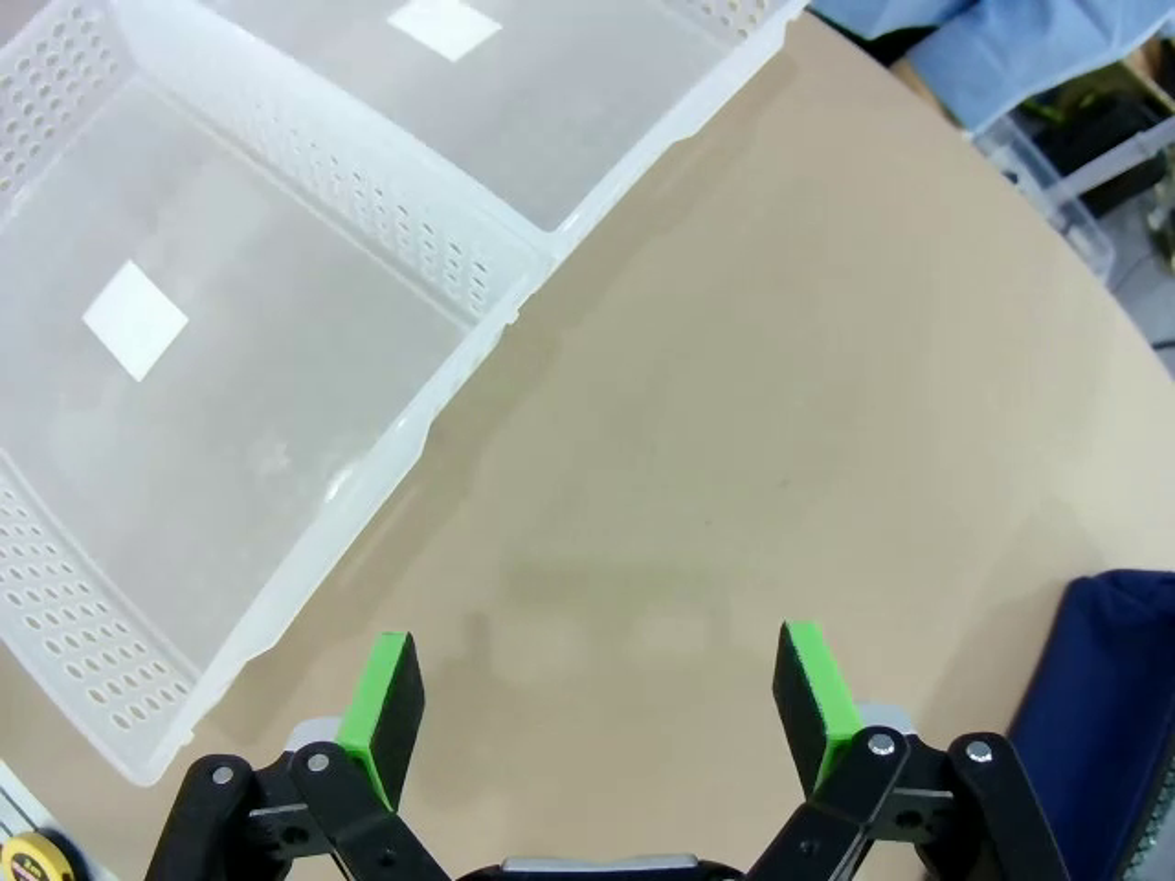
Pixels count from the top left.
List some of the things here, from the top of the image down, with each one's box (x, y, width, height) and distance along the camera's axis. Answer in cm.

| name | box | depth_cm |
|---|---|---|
| white plastic basket | [0, 0, 802, 784] | 25.2 |
| white plastic basket | [149, 0, 657, 261] | 28.4 |
| clear plastic box | [975, 117, 139, 166] | 135.7 |
| white square paper | [83, 261, 104, 121] | 24.3 |
| navy blue pouch | [1010, 571, 165, 310] | 23.9 |

